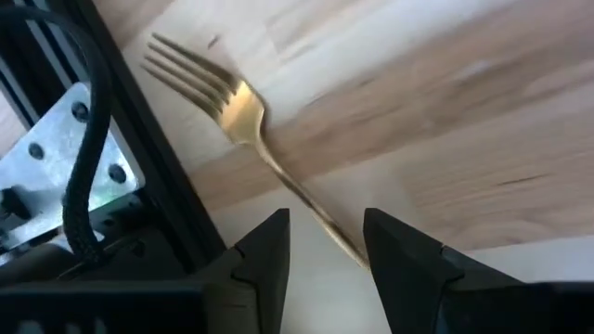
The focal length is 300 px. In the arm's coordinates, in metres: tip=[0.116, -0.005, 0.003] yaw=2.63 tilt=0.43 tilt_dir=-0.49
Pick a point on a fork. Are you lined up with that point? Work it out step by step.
Fork: at (243, 139)
Going straight down, the gripper lands at: (344, 199)
Gap right in the image ≈ -0.048 m
Gap up in the image ≈ 0.021 m
Image right, in the arm's axes = (cos(yaw), sin(yaw)) = (cos(2.63), sin(2.63)) = (-0.872, 0.490)
Image up, in the arm's axes = (-sin(yaw), cos(yaw)) = (-0.490, -0.872)
Move = gap right × image right + gap up × image up = -0.048 × (-0.872, 0.490) + 0.021 × (-0.490, -0.872) = (0.032, -0.042) m
Goal = tip + move = (0.116, -0.005) + (0.032, -0.042) = (0.148, -0.047) m
Length of the move = √(0.032² + (-0.042)²) = 0.053 m
Lined up (within 0.02 m)? 0.053 ≥ 0.02, so no
